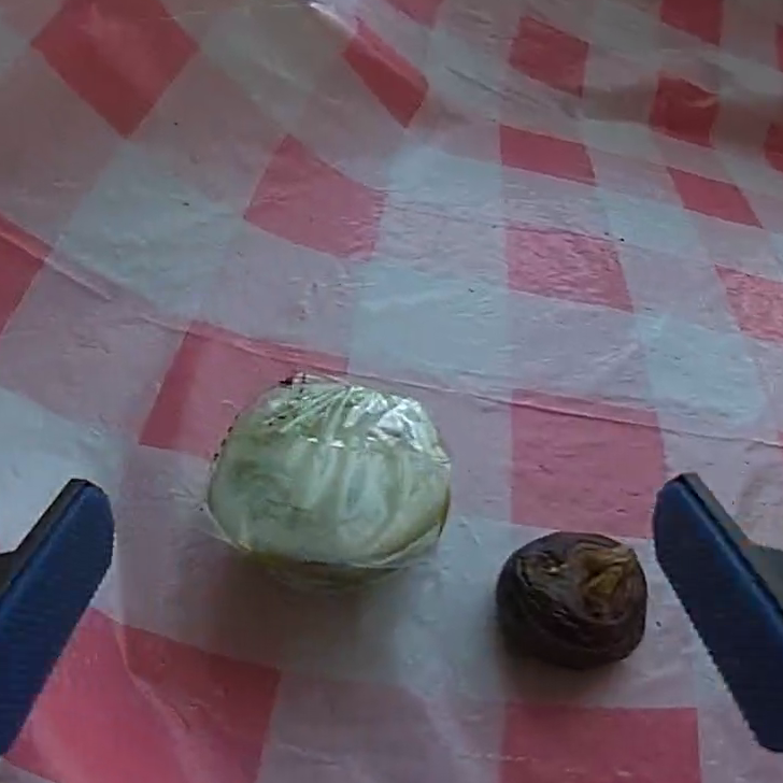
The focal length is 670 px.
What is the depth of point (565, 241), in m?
0.306
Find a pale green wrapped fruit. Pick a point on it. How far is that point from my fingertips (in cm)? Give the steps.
Where the fingertips would meet: at (383, 473), depth ≈ 13.1 cm
Pale green wrapped fruit: at (329, 486), depth ≈ 15.0 cm
Forward = object depth − fingertip depth = 15.0 − 13.1 = 1.9 cm
Right of the fingertips ≈ -1.3 cm
Down from the fingertips ≈ 0.8 cm
Distance = √(forward² + right² + down²) = √(1.9² + (-1.3)² + 0.8²) = 2.4 cm
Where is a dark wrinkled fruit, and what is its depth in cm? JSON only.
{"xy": [570, 600], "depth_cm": 14.6}
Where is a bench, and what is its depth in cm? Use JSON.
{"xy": [347, 151], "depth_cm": 31.6}
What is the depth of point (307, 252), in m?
0.267
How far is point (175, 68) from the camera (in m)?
0.255
